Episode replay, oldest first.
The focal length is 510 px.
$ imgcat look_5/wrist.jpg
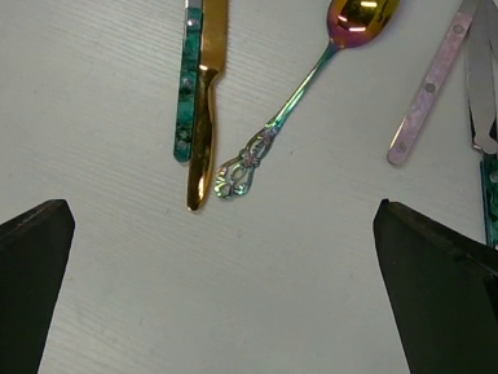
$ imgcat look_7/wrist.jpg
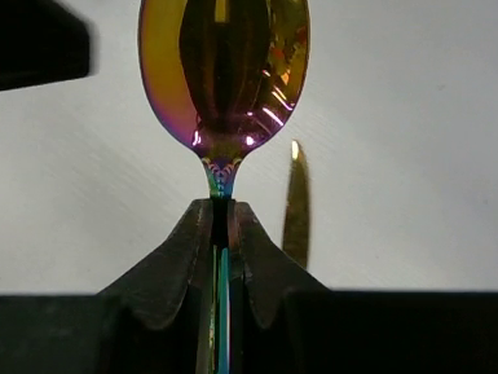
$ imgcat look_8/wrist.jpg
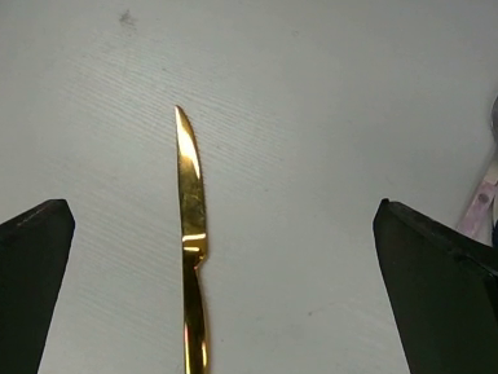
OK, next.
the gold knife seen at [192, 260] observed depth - 0.37 m
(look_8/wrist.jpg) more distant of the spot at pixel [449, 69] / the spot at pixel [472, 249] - the spot at pixel [449, 69]
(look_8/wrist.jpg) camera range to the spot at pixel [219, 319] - 0.36 m
